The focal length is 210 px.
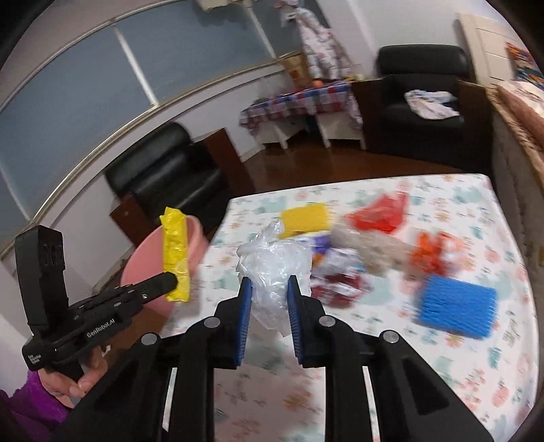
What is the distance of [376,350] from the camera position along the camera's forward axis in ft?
0.217

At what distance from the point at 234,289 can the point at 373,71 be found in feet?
6.559

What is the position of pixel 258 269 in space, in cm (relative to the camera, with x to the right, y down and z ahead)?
(-0.7, 2.4, 12.7)

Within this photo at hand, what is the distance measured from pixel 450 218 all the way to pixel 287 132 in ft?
6.744

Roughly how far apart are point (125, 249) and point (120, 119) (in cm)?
119.5

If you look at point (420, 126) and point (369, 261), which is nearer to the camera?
point (369, 261)

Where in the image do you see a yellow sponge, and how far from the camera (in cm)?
(304, 217), 32.6 cm

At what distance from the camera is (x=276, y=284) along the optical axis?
4.90 inches

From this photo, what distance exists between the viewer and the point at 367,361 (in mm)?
65

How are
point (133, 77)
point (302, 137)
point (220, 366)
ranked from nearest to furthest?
point (220, 366), point (133, 77), point (302, 137)

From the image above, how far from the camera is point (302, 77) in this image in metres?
1.515

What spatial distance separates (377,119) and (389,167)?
325 mm

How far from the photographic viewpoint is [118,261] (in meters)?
1.609

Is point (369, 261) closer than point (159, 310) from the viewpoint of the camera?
Yes

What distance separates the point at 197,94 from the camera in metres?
1.605

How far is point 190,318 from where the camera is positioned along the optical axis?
0.274 meters

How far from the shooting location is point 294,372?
0.571 feet

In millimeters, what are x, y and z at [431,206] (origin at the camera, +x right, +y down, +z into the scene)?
(240, -36, 242)

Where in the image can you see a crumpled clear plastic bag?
(275,268)
